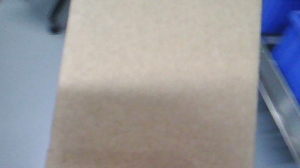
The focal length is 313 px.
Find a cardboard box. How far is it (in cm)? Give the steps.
Position in the image: (153, 147)
Opposite edges: (51, 136), (253, 145)
Size in the image = √((253 − 51)² + (145 − 136)²) = 202 px
Real size ≈ 5.5 cm
Distance from the camera = focal length × real size / size in the image = 313 × 5.5 / 202 = 8.5 cm
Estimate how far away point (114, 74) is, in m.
0.09
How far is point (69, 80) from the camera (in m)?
0.09
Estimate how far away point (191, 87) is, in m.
0.09
